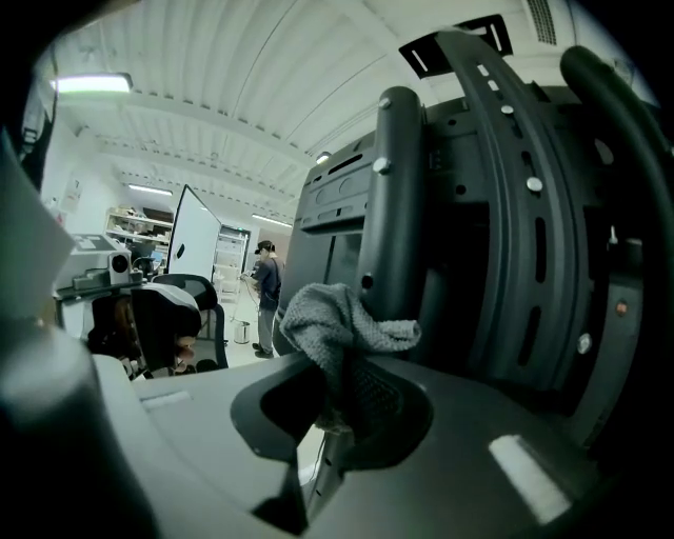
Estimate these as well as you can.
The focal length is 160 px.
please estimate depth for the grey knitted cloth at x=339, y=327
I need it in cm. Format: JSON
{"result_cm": 9}

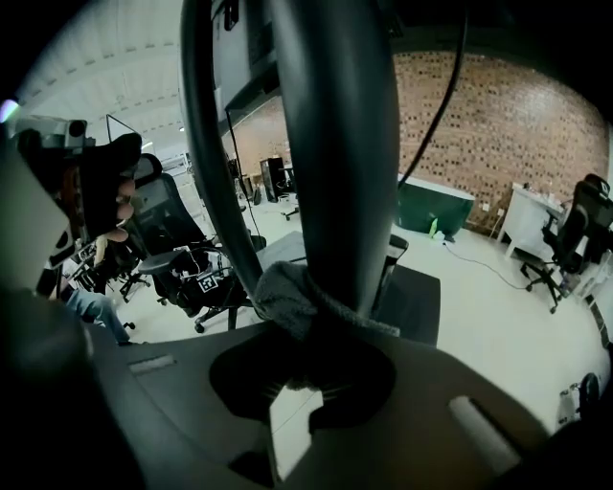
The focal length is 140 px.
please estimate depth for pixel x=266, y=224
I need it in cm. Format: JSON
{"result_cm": 230}

